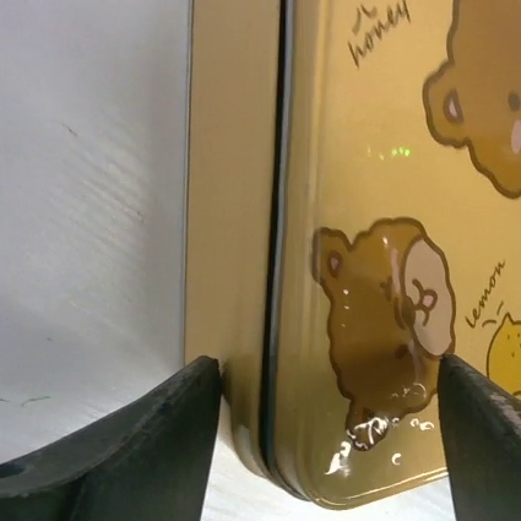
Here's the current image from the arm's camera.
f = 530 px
Input: How far is the gold tin seen at (483, 113) in front of your fingers, counting only the gripper's forward direction?
Output: 56 millimetres.
Input: How should I move, left or right, to get my gripper in line with the gold tin seen at (483, 113)?
Output: Right.
